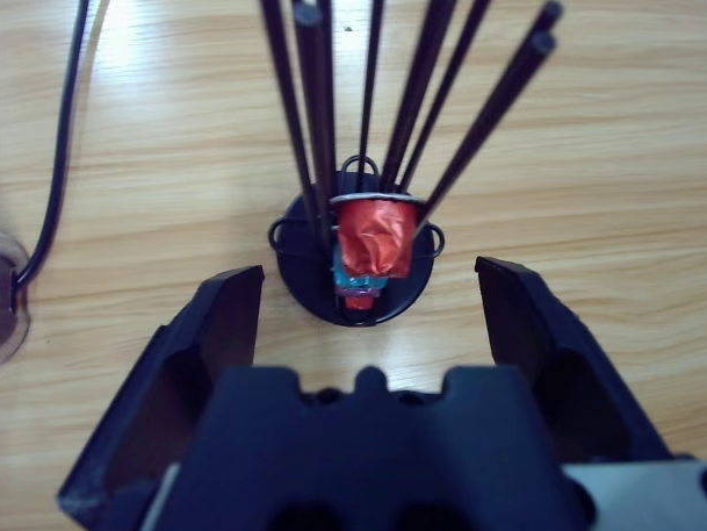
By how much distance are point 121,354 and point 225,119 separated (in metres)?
0.180

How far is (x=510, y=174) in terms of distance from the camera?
269mm

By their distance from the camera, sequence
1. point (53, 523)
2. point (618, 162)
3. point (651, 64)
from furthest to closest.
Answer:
point (651, 64) > point (618, 162) > point (53, 523)

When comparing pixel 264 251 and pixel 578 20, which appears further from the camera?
pixel 578 20

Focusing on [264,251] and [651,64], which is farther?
[651,64]

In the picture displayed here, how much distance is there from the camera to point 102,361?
8.83 inches

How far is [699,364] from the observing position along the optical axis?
242 mm

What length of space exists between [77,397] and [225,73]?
248mm

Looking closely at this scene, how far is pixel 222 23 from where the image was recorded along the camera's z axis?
0.284m

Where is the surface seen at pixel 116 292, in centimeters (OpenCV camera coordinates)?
(-15.7, 1.8, 23.5)

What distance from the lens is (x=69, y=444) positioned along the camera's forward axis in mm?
212

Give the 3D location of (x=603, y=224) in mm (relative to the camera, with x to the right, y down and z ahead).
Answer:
(196, -32, 263)

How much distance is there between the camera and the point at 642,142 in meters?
0.280

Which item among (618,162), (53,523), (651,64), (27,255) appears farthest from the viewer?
(651,64)

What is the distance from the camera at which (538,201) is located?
0.869 feet

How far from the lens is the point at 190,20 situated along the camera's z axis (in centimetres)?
28.4

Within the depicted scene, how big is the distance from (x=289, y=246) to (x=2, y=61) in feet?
0.892

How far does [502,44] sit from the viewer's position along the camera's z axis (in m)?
0.294

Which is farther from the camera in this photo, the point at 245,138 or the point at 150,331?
the point at 245,138

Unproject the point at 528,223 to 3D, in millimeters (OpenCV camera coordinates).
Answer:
(134, -32, 260)

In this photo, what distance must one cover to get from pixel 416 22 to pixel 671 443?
0.381m

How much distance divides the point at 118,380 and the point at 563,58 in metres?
0.419

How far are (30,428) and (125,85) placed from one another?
0.799 ft
